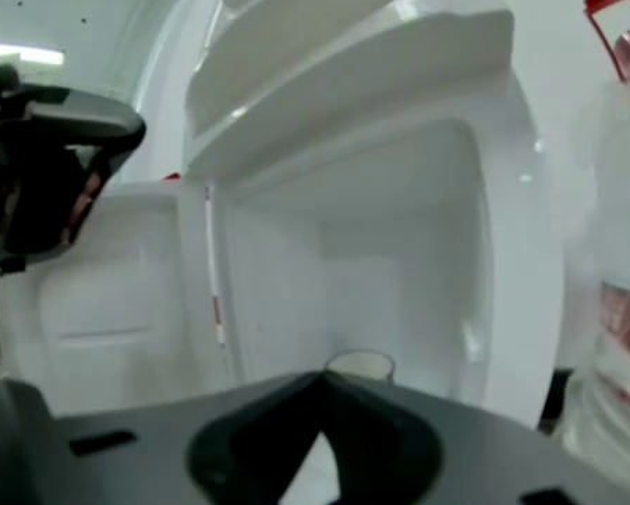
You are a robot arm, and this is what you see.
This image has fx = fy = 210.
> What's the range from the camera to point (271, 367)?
247mm or so.
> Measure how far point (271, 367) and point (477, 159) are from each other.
Best guess: 292mm.
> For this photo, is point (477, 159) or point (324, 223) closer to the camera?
Point (477, 159) is closer to the camera.
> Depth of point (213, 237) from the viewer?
232mm, roughly.
